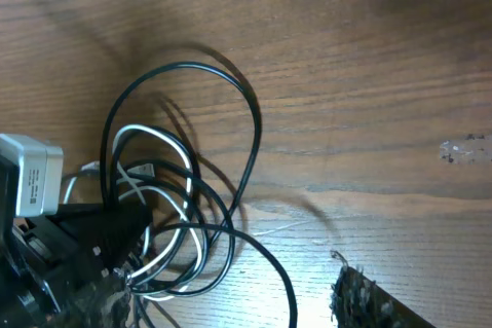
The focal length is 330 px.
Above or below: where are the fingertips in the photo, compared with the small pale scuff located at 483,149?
below
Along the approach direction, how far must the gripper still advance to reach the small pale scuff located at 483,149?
approximately 11.9 cm
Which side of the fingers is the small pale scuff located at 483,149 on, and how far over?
right 15.7 cm
